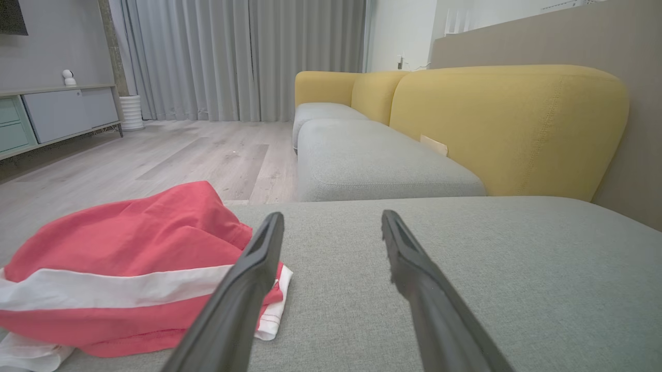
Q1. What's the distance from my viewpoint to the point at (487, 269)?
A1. 0.32m

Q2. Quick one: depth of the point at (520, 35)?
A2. 1.04m

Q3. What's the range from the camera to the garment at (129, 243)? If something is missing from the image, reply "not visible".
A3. 0.23m

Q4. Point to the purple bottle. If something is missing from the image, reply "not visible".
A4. not visible

